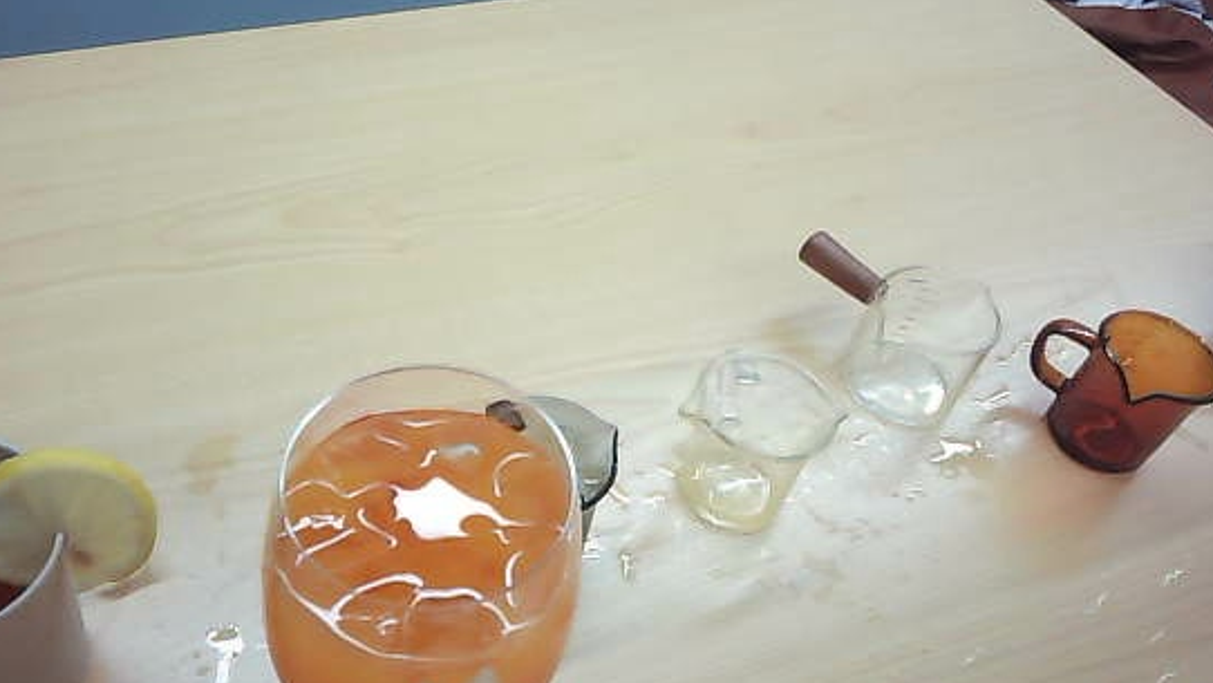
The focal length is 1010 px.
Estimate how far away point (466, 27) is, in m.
0.713
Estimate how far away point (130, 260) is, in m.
0.529
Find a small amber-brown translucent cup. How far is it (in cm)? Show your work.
Position in the image: (1126, 390)
Opposite edges: (1068, 320), (1169, 437)
Span in the image = sqrt((1169 - 1068)^2 + (437 - 320)^2) = 155 px
Real span: about 7.3 cm
Depth = focal length * real span / span in the image = 1010 * 7.3 / 155 = 47.6 cm
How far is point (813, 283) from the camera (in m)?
0.576
